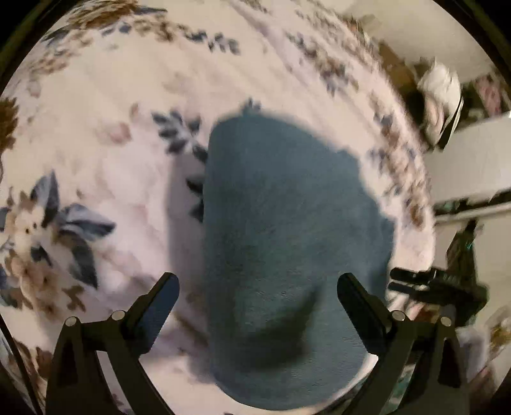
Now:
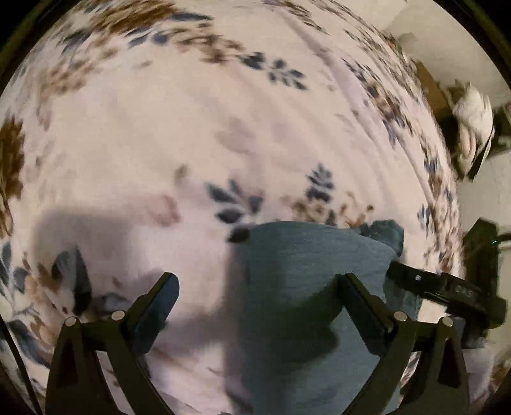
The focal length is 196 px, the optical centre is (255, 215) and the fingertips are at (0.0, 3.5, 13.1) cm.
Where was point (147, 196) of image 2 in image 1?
[108, 126]
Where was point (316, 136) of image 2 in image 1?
[246, 81]
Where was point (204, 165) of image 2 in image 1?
[152, 102]
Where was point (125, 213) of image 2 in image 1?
[92, 139]
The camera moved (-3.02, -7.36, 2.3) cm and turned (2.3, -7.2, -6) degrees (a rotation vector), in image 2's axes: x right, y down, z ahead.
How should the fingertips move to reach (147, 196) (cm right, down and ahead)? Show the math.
Match in image 1: (108, 126)
Lens distortion: too large to triangulate
Depth by eye ≈ 12.0 cm
Right of the camera ≈ -7.4 cm
Down from the camera ≈ -1.3 cm
From the fingertips = (right, down, depth) − fingertips = (-7.4, -1.3, 12.0) − (0.0, 3.5, 13.1) = (-7.4, -4.8, -1.1) cm
Is that point where the fingertips would close? no
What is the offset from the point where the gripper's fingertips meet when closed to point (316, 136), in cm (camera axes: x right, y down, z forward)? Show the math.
Match in image 1: (246, 81)
Lens distortion: too large to triangulate
Depth by eye ≈ 18.0 cm
Right of the camera ≈ 6.1 cm
Down from the camera ≈ -8.0 cm
From the fingertips = (right, down, depth) − fingertips = (6.1, -8.0, 18.0) − (0.0, 3.5, 13.1) = (6.1, -11.5, 4.9) cm
Is that point where the fingertips would close? no
